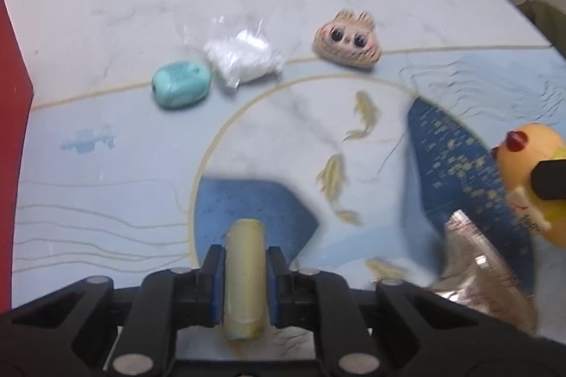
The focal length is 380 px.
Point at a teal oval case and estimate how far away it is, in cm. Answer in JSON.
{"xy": [179, 84], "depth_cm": 23.4}
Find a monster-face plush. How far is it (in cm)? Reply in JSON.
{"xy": [346, 40], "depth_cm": 27.8}
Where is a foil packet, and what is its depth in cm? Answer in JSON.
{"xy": [477, 279], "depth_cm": 16.2}
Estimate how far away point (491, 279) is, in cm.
16.1
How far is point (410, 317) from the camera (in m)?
0.075
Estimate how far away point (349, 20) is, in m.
0.287
